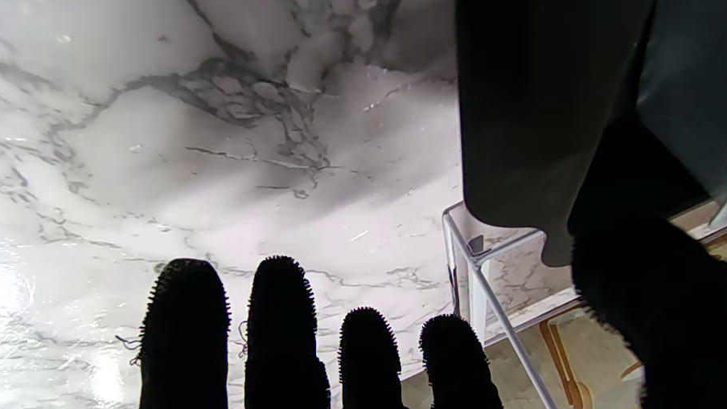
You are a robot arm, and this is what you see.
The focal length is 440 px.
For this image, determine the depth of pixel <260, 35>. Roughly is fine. Seen from the camera, pixel <260, 35> lies at a depth of 5 in.
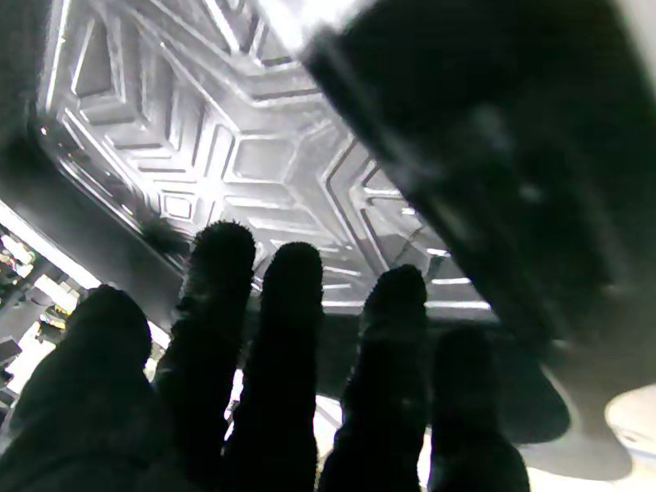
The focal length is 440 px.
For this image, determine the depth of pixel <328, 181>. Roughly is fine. Seen from the camera, pixel <328, 181> lies at a depth of 7 in.
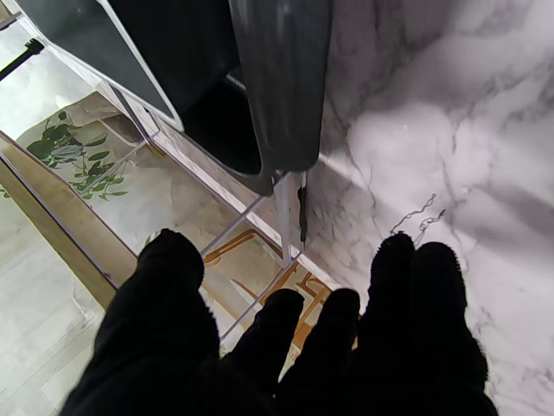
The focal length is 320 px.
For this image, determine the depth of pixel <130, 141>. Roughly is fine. Seen from the camera, pixel <130, 141> lies at a depth of 38 in.
